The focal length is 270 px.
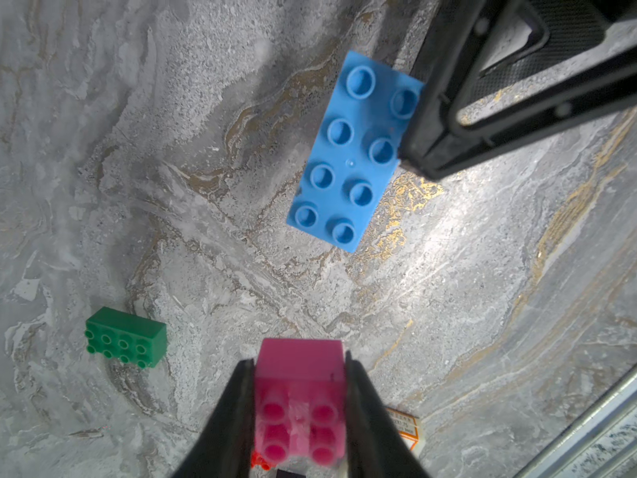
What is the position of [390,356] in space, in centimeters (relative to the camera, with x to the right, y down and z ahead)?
(5.8, 9.0, 22.8)

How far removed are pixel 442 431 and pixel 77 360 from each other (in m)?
0.37

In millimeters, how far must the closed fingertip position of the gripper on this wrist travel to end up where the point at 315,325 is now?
128

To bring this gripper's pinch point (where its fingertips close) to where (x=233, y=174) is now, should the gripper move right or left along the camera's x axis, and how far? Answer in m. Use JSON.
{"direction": "left", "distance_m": 0.055}

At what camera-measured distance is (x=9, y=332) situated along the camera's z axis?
0.27 metres

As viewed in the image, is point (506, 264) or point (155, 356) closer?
point (506, 264)

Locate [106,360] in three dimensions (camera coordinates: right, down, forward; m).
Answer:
(-0.218, 0.117, 0.267)

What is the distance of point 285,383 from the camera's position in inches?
3.51

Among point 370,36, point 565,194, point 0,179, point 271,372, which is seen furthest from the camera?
point 0,179

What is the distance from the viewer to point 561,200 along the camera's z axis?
0.563 feet

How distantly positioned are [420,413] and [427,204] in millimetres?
179

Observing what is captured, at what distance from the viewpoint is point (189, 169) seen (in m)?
0.18

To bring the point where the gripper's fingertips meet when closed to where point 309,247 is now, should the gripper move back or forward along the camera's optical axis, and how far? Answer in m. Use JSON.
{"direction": "forward", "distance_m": 0.101}

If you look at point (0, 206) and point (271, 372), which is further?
point (0, 206)

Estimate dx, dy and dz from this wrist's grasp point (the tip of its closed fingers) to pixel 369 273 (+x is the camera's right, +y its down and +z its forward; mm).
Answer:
(43, -23, 105)

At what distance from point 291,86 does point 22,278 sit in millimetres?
303

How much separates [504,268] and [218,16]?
0.776 ft

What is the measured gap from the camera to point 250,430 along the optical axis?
0.08m

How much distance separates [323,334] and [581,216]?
188 mm

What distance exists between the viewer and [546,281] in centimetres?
19.2

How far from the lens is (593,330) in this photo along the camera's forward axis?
0.664 ft

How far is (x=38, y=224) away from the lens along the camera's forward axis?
0.21 metres

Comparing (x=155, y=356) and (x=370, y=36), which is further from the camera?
(x=155, y=356)

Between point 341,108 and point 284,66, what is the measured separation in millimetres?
80

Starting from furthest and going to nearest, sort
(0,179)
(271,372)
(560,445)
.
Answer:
(560,445) > (0,179) > (271,372)

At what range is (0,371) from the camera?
0.29 m

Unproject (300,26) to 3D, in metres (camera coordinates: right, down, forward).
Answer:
(-0.011, -0.114, 0.147)
